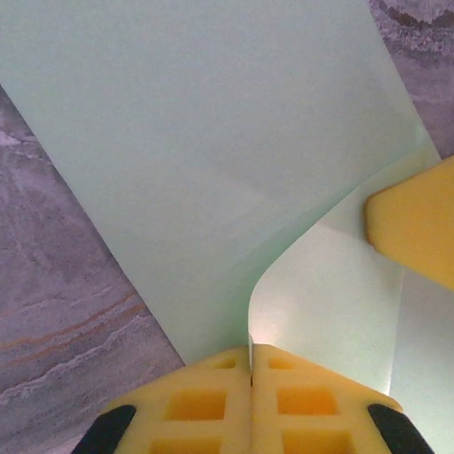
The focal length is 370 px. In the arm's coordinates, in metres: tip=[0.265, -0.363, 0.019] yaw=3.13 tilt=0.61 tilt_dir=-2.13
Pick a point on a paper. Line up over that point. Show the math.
Paper: at (201, 162)
Going straight down, the gripper lands at: (246, 364)
Offset right in the picture ≈ -0.013 m
Offset up in the picture ≈ 0.051 m
Picture right, in the arm's axes = (cos(yaw), sin(yaw)) = (cos(3.13), sin(3.13)) = (-1.000, 0.012)
Picture up, in the arm's axes = (-sin(yaw), cos(yaw)) = (-0.012, -1.000)
Move = offset right · picture right + offset up · picture up = -0.013 · (-1.000, 0.012) + 0.051 · (-0.012, -1.000) = (0.012, -0.051) m
Goal = tip + move = (0.265, -0.363) + (0.012, -0.051) = (0.277, -0.414) m
Length of the move = √(0.012² + (-0.051)²) = 0.052 m
Already lined up (within 0.02 m)? 0.052 ≥ 0.02, so no
